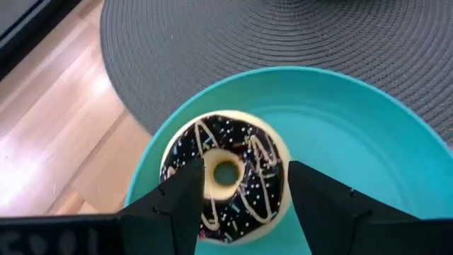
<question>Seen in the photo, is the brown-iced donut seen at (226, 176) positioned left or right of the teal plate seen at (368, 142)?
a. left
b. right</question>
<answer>a</answer>
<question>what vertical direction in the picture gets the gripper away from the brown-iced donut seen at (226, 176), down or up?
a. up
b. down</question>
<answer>a</answer>
